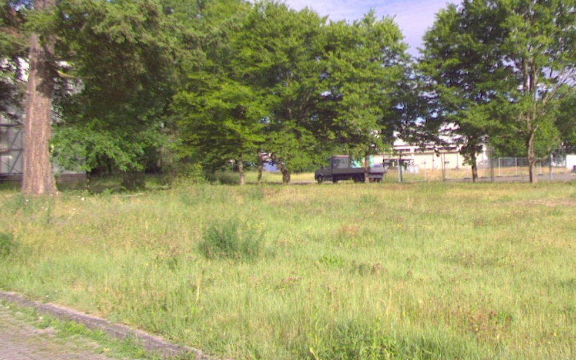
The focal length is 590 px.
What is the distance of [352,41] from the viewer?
33.0 m

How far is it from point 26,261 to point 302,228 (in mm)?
4754

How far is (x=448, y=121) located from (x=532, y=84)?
4.69 m

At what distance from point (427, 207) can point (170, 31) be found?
9746mm

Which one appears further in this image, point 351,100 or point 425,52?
point 351,100

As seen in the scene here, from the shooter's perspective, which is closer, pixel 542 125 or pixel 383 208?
pixel 383 208

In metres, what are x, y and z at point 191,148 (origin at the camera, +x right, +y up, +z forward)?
(-5.65, 1.83, 36.45)

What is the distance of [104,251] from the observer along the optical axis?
9.45 m

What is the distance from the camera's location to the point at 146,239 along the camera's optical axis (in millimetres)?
10888

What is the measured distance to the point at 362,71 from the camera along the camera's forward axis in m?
32.8

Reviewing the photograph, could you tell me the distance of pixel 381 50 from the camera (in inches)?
1299

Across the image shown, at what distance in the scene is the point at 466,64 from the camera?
1161 inches

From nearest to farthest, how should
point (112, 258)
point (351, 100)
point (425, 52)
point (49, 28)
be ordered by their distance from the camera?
point (112, 258) < point (49, 28) < point (425, 52) < point (351, 100)

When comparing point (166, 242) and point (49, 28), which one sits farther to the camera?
point (49, 28)

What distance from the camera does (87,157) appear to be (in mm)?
22472

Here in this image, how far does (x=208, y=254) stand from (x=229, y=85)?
27933mm

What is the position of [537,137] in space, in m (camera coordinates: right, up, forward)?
(11.94, 1.96, 26.68)

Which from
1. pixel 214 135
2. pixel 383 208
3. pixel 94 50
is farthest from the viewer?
pixel 214 135

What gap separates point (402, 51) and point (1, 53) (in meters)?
19.1

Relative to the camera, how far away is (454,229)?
441 inches

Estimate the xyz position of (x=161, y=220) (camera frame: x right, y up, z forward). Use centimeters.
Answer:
(-249, -79, 1244)

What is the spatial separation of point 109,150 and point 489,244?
16263 millimetres

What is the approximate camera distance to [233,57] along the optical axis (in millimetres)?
34981
